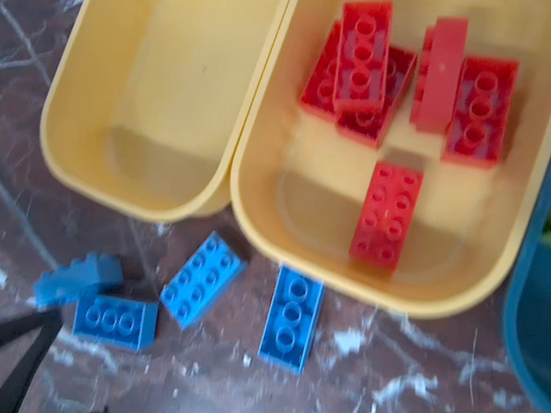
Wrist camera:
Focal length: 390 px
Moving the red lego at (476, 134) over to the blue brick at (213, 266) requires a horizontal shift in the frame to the left.
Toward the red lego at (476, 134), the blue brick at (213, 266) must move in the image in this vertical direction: up.
